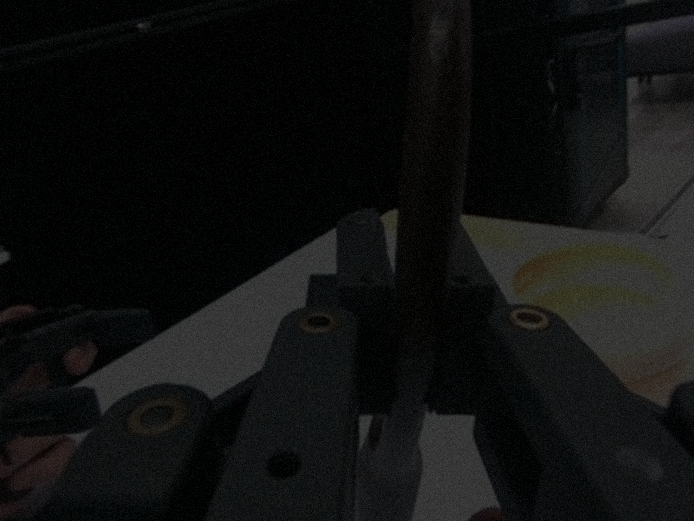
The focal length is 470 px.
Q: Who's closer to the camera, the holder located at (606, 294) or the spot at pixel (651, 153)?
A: holder located at (606, 294)
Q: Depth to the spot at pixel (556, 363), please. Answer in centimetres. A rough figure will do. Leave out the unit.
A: 6
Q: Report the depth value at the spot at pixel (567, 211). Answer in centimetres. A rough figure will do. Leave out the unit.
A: 160
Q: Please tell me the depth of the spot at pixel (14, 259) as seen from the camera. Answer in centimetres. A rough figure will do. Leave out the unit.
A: 104
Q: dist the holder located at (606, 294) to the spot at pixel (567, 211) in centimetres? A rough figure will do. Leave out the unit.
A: 147
